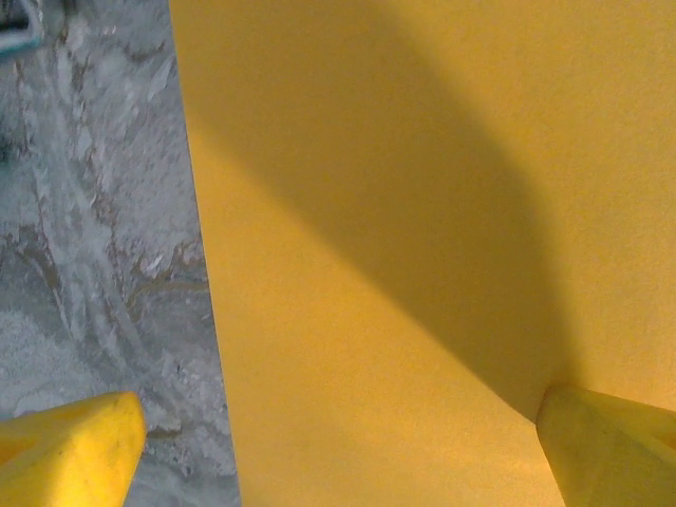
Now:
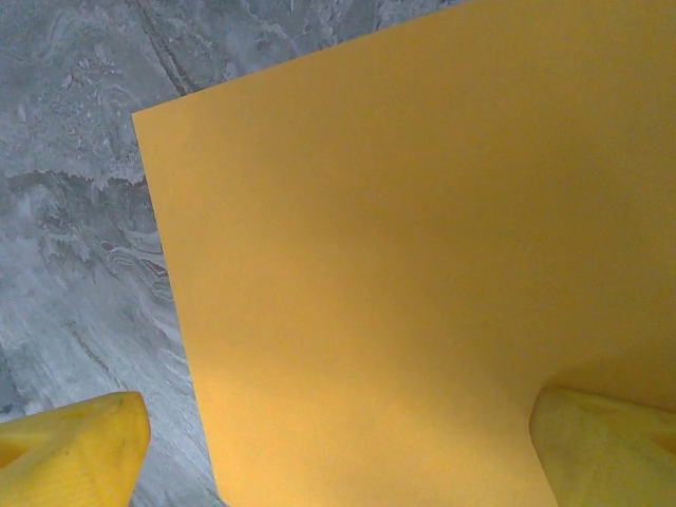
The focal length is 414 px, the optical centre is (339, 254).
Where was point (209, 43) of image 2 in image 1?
out of view
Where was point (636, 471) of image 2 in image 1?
on the gripper
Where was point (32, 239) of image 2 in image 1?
out of view
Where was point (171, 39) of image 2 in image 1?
out of view
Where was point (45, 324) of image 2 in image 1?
out of view
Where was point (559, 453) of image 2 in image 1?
on the gripper
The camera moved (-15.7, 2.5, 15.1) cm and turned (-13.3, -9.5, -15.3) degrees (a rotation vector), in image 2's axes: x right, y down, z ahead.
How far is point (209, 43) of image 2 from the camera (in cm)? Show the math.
Match in image 1: out of view, so can't triangulate
Depth ≈ 13.1 cm
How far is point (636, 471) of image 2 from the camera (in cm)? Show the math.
Match in image 1: it moves with the camera, so can't triangulate
Depth ≈ 6.5 cm
